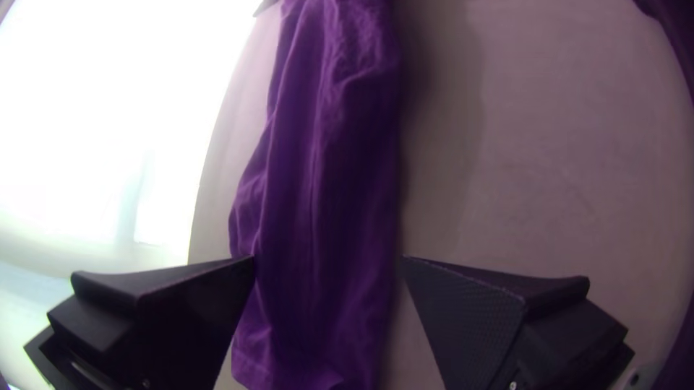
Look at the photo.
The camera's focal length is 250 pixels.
| viewer distance to the spot at pixel column 452, row 120 | 15 cm |
| depth at the spot at pixel column 450, row 215 | 14 cm |
| depth reading for the spot at pixel column 433, row 367 | 12 cm |
| camera range to the spot at pixel column 418, row 128 | 17 cm |
| the spot at pixel column 391, row 237 depth value | 16 cm |
| the spot at pixel column 419, row 380 depth | 12 cm |
| the spot at pixel column 355, row 245 observed depth | 16 cm |
